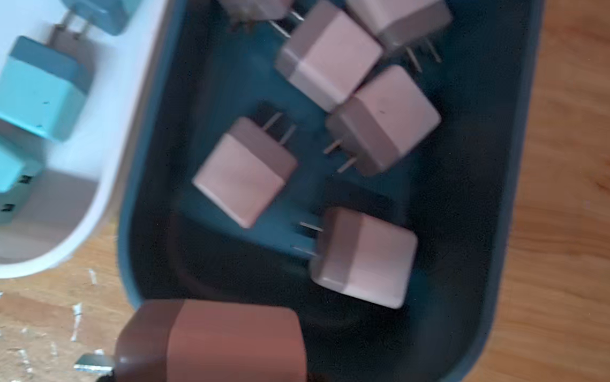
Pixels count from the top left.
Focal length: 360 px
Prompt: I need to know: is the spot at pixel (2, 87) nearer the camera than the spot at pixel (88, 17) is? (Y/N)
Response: Y

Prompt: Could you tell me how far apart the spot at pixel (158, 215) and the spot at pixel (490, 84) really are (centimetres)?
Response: about 18.0 cm

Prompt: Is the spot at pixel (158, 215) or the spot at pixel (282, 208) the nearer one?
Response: the spot at pixel (158, 215)

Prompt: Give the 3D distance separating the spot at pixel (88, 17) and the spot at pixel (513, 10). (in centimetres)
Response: about 22.7 cm

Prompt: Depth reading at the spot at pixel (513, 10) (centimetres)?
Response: about 20.7 cm

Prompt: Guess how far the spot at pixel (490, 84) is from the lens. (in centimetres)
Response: about 20.8 cm

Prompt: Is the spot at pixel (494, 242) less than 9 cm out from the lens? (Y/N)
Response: N

